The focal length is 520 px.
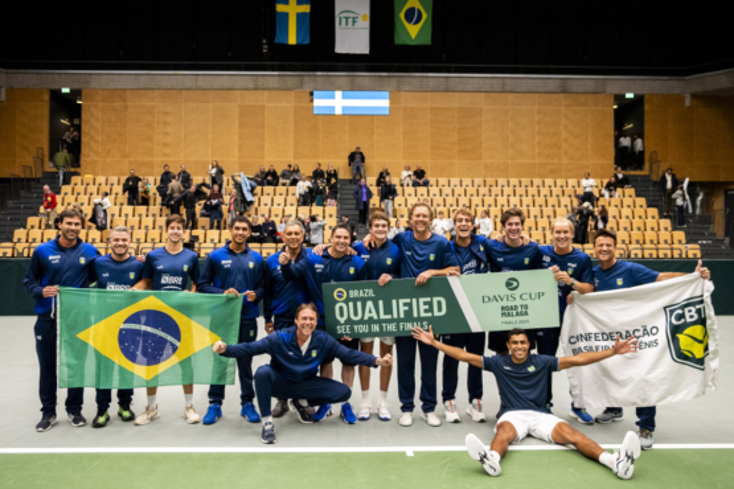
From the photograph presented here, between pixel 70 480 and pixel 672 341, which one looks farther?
pixel 672 341

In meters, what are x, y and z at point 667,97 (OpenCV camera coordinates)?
(14.25, -7.00, 24.55)

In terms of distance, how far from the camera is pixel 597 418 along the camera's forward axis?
607 centimetres

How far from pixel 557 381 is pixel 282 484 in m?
5.09

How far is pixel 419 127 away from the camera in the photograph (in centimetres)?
2395

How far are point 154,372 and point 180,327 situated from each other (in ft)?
1.86

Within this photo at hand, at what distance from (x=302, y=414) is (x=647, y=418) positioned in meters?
3.71

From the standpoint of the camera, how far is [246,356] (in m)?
5.59

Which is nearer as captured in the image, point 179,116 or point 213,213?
point 213,213

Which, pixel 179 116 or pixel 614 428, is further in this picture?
pixel 179 116

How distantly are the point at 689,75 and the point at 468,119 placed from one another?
10.7m

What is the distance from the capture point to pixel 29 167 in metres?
23.3

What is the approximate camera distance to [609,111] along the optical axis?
24059 mm

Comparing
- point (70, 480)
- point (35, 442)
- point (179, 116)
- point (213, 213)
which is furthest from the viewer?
point (179, 116)

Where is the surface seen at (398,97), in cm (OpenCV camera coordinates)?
(146, -682, 2383)

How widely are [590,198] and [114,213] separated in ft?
57.3

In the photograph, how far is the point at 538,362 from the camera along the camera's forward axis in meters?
5.31

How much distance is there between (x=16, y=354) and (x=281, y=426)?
6.50 metres

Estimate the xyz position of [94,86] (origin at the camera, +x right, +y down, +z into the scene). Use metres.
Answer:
(-12.44, -7.21, 23.42)

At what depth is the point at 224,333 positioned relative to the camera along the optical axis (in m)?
6.02

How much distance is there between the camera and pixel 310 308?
5437 mm

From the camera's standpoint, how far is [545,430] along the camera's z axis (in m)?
5.12

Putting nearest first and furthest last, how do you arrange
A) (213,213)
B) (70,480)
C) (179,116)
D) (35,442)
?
(70,480) < (35,442) < (213,213) < (179,116)
